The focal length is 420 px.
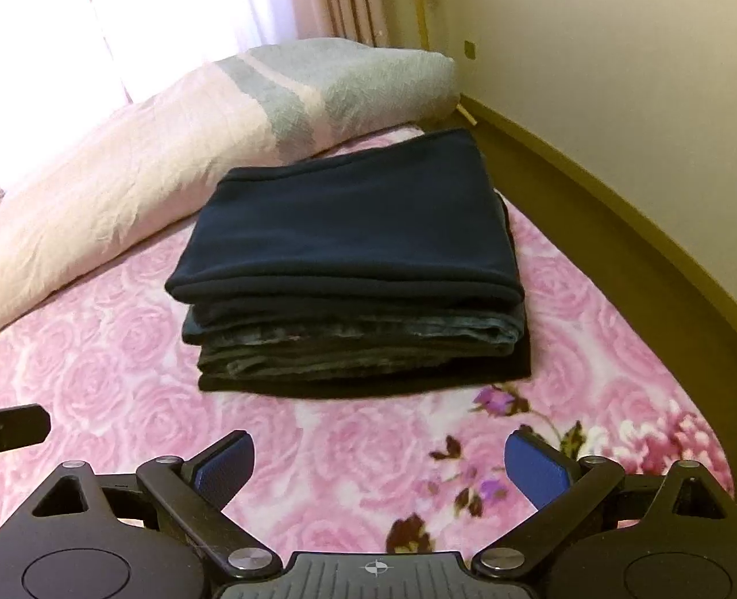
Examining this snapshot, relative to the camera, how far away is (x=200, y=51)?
57.94 inches

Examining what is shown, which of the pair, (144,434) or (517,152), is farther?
(517,152)

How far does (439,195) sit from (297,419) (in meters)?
0.279

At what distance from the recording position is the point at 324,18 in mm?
1517

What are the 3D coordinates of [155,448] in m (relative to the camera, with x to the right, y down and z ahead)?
(-0.248, 0.169, 0.431)

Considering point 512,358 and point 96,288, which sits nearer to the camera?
point 512,358

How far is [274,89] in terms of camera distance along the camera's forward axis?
2.560 ft

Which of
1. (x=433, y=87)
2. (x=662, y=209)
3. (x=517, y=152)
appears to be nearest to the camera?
(x=433, y=87)

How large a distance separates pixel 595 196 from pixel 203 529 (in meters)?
1.649

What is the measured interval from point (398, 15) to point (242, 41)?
734mm

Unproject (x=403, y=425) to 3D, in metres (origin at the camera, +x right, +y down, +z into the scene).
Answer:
(0.036, 0.127, 0.422)

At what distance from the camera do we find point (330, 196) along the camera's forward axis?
444 mm

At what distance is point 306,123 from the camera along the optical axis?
70.1cm

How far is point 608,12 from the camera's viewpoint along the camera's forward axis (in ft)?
3.088

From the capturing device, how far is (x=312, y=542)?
0.348m

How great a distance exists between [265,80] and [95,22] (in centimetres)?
108.9

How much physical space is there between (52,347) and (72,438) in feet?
0.691

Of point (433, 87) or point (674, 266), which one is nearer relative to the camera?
point (433, 87)

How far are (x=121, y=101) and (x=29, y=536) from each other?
190.2 cm

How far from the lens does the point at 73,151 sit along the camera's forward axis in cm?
91.9

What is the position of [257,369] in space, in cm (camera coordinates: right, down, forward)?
(-11.9, 7.4, 44.3)

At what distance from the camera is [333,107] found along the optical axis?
2.333 ft

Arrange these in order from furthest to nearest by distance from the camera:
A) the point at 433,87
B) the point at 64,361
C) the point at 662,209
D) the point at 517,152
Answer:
the point at 517,152 > the point at 662,209 > the point at 433,87 > the point at 64,361
